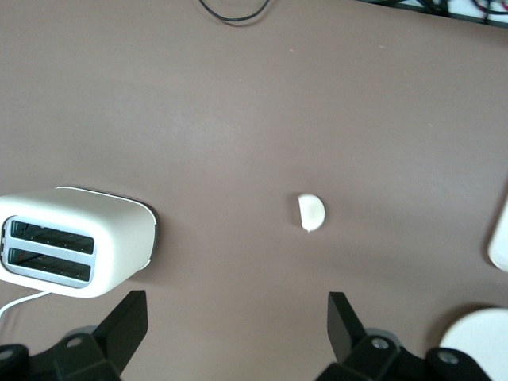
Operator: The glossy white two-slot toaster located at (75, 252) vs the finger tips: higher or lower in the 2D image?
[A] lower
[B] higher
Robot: [B]
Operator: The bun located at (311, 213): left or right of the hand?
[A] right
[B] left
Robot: [A]
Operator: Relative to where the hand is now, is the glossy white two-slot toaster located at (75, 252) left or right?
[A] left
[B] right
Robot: [A]
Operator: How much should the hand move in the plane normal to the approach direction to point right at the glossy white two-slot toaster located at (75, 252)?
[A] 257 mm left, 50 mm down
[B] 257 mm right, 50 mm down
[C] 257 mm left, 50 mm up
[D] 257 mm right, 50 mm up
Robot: [A]
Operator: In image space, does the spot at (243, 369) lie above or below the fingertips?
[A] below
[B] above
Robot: [A]
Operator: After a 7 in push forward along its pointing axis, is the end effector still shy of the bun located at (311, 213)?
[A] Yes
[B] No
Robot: [A]
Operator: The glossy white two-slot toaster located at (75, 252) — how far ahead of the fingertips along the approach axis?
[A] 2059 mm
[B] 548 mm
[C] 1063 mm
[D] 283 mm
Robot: [D]
